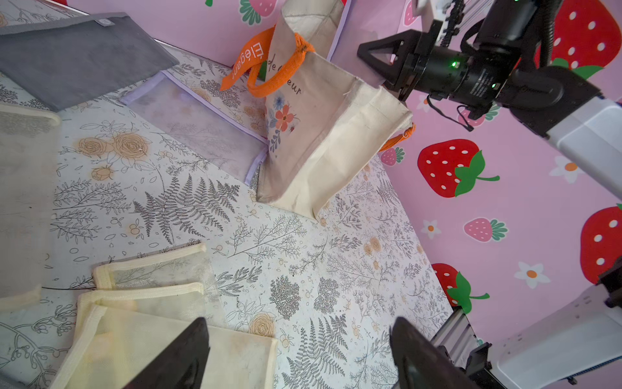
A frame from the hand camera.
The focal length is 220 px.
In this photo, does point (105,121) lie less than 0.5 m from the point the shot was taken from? yes
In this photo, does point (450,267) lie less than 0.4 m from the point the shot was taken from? no
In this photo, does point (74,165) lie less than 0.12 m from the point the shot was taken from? no
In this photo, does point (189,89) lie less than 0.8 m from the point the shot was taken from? yes
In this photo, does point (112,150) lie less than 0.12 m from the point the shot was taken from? no
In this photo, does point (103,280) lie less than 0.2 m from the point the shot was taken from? no
